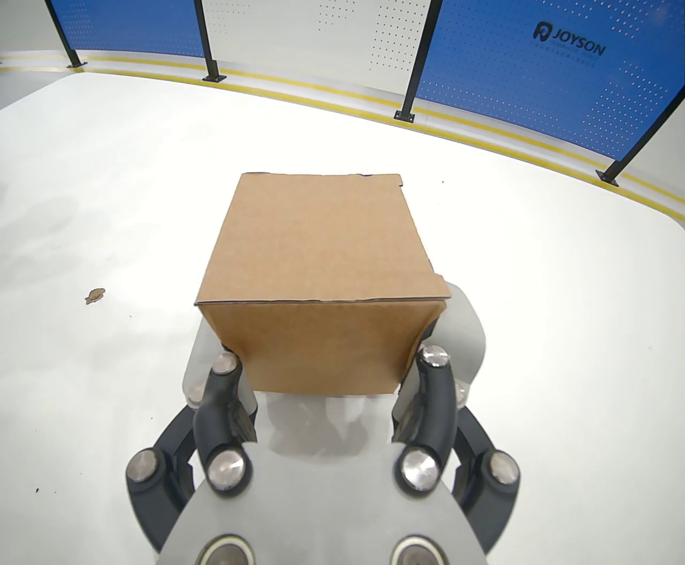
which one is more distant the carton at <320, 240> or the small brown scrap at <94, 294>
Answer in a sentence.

Of the two, the carton at <320, 240> and the small brown scrap at <94, 294>, the farther is the small brown scrap.

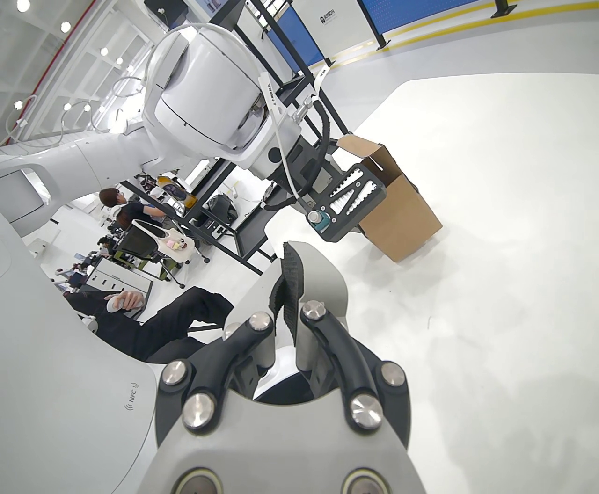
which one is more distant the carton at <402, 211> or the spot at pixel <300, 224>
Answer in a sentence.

Of the two, the carton at <402, 211> and the spot at pixel <300, 224>, the farther is the spot at pixel <300, 224>.

